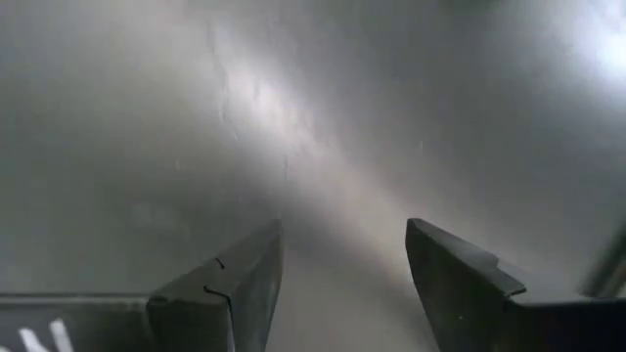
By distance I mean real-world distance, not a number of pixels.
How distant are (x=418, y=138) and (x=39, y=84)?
0.26m

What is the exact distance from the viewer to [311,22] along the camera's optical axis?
0.23 m

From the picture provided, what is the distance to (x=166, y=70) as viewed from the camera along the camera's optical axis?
20.7 centimetres

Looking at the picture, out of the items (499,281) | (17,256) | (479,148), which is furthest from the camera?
(479,148)

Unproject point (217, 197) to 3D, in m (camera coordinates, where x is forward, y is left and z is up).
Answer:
(0.210, 0.067, -0.014)

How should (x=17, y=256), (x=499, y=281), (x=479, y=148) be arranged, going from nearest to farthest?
(x=499, y=281), (x=17, y=256), (x=479, y=148)

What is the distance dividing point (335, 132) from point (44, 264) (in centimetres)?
20.0

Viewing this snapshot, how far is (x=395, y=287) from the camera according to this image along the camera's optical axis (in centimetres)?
23.6

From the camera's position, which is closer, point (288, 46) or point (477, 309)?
point (477, 309)

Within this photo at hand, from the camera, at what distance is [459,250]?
0.08 m

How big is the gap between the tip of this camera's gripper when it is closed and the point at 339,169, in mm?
124

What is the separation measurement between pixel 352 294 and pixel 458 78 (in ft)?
0.62

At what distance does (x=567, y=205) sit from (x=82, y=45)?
39.2 centimetres

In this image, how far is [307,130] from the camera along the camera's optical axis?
0.743 feet

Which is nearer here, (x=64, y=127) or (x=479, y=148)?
(x=64, y=127)

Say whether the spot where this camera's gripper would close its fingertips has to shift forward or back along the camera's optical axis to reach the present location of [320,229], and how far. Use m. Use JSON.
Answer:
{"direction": "forward", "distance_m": 0.116}

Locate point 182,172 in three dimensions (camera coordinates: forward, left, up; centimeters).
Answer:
(20.6, 8.9, 0.3)

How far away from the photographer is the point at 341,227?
229 mm

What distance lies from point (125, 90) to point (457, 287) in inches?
8.53

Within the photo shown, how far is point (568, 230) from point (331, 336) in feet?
0.75

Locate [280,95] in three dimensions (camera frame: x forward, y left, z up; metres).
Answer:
(0.223, 0.027, 0.057)

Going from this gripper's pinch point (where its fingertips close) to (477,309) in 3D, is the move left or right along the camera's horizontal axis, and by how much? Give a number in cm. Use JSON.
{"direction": "right", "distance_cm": 2.3}

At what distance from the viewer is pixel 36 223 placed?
0.19 m

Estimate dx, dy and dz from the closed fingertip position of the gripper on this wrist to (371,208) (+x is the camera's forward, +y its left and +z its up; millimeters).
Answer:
(126, -29, -5)

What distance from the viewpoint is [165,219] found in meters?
0.20

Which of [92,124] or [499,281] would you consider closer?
[499,281]

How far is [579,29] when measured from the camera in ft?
0.95
